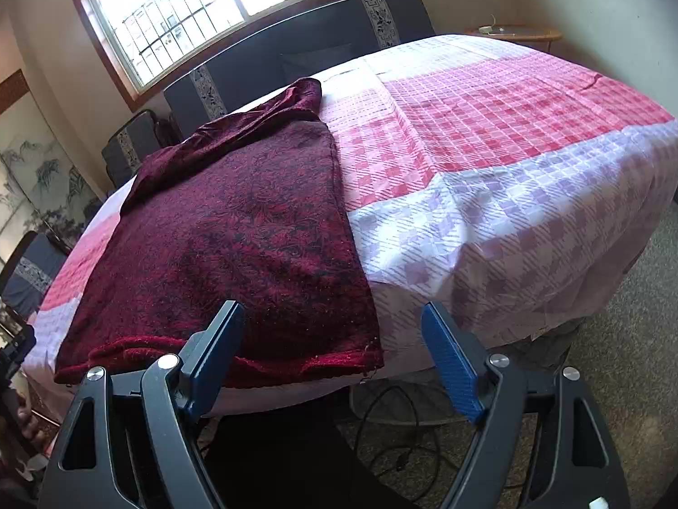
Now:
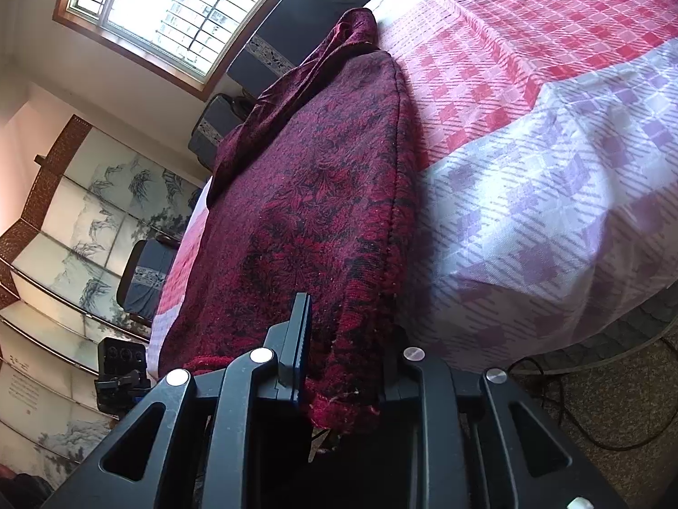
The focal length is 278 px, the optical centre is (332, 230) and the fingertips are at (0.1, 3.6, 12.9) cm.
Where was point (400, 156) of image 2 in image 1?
[339, 203]
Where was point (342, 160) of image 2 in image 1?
[281, 197]
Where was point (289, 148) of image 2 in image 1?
[223, 179]
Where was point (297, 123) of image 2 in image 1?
[232, 161]
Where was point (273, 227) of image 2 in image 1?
[211, 235]
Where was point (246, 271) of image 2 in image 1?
[181, 267]
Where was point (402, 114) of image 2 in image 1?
[336, 174]
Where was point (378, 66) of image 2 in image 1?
[318, 134]
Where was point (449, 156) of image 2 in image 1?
[361, 209]
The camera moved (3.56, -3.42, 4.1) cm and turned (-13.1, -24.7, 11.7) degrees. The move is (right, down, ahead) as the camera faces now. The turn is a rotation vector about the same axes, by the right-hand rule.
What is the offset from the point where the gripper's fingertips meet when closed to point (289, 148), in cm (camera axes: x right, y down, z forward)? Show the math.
Match in image 1: (223, 179)
Lens distortion: too large to triangulate
Depth by eye: about 27.8 cm
Right of the camera: about -4.5 cm
Down from the camera: about -8.4 cm
From the fingertips = (right, down, depth) - fingertips = (-4.5, -8.4, 27.8) - (0.1, 3.6, 12.9) = (-4.6, -12.0, 14.9) cm
Is that point where the fingertips would close? no
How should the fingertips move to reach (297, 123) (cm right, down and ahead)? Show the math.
Match in image 1: (232, 161)
Lens distortion: too large to triangulate
Depth by eye: about 30.5 cm
Right of the camera: about -4.1 cm
Down from the camera: about -12.4 cm
From the fingertips = (right, down, depth) - fingertips = (-4.1, -12.4, 30.5) - (0.1, 3.6, 12.9) = (-4.2, -16.0, 17.6) cm
Is that point where the fingertips would close? no
